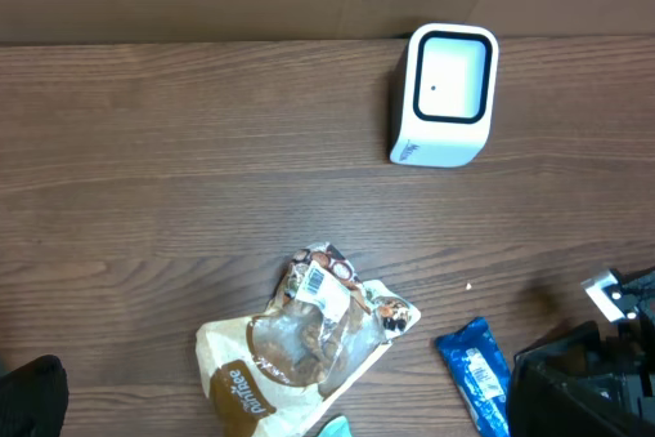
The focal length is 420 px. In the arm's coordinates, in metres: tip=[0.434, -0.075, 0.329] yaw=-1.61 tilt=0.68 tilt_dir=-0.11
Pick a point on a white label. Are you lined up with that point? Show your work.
White label: pixel (487, 379)
Going straight down, the gripper lands at: (259, 343)
Gap right in the image: about 0.220 m
Gap up in the image: about -0.032 m
Image right, in the arm's axes = (cos(yaw), sin(yaw)) = (cos(-1.61), sin(-1.61)) = (-0.039, -0.999)
Image up, in the arm's axes = (-sin(yaw), cos(yaw)) = (0.999, -0.039)
Move = gap right * image right + gap up * image up = 0.220 * (-0.039, -0.999) + (-0.032) * (0.999, -0.039) = (-0.041, -0.219) m
Target = tip + move = (0.434, -0.075) + (-0.041, -0.219) = (0.393, -0.294) m
Distance to move = sqrt((-0.041)^2 + (-0.219)^2) = 0.223 m
Lined up (within 0.02 m)? 0.223 >= 0.02, so no
